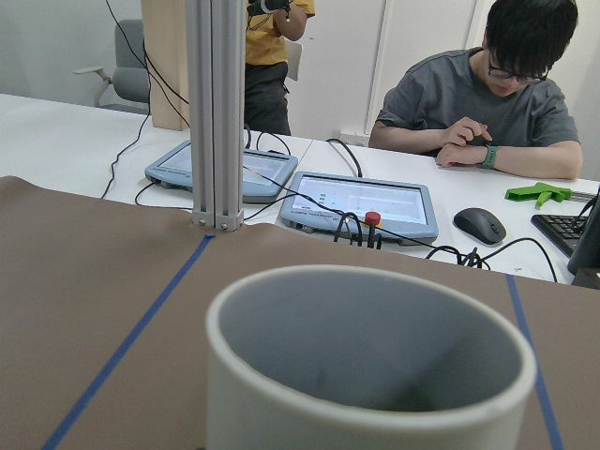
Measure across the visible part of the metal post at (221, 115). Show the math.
True span ~ 6.4 cm
Edge pixels: (190, 115), (243, 115)
Apparent span = 243 - 190 = 53 px
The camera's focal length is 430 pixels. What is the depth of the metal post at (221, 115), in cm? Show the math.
Distance from the camera = focal length * true span / apparent span = 430 * 6.4 / 53 = 51.9 cm
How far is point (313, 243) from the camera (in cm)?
60.2
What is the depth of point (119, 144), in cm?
112.6
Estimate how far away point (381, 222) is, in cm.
81.2
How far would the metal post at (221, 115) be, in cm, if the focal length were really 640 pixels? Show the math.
Distance from the camera = focal length * true span / apparent span = 640 * 6.4 / 53 = 77.3 cm
